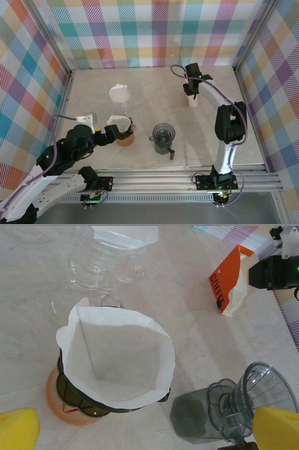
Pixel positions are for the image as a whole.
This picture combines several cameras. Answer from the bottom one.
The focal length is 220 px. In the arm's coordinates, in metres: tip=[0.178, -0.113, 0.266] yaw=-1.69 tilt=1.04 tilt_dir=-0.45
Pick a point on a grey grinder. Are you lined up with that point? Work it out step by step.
Grey grinder: pixel (234, 402)
Going straight down, the gripper lands at: (52, 442)
Offset right in the picture: about 0.192 m
Offset up in the picture: about 0.044 m
Picture right, in the arm's axes = (cos(yaw), sin(yaw)) = (cos(-1.69), sin(-1.69)) = (-0.119, -0.993)
Picture up, in the arm's axes = (-sin(yaw), cos(yaw)) = (0.993, -0.119)
Move = offset right * picture right + offset up * picture up = 0.192 * (-0.119, -0.993) + 0.044 * (0.993, -0.119) = (0.021, -0.196) m
Target = tip + move = (0.178, -0.113) + (0.021, -0.196) = (0.199, -0.309) m
Distance to move = sqrt(0.021^2 + (-0.196)^2) = 0.197 m
Lined up (within 0.02 m)? 0.197 >= 0.02, so no
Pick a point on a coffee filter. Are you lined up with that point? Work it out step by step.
Coffee filter: pixel (115, 356)
Going straight down, the gripper lands at: (52, 442)
Offset right in the picture: about 0.030 m
Offset up in the picture: about 0.082 m
Picture right, in the arm's axes = (cos(yaw), sin(yaw)) = (cos(-1.69), sin(-1.69)) = (-0.119, -0.993)
Picture up, in the arm's axes = (-sin(yaw), cos(yaw)) = (0.993, -0.119)
Move = offset right * picture right + offset up * picture up = 0.030 * (-0.119, -0.993) + 0.082 * (0.993, -0.119) = (0.078, -0.040) m
Target = tip + move = (0.178, -0.113) + (0.078, -0.040) = (0.256, -0.153) m
Distance to move = sqrt(0.078^2 + (-0.040)^2) = 0.088 m
Lined up (within 0.02 m)? 0.088 >= 0.02, so no
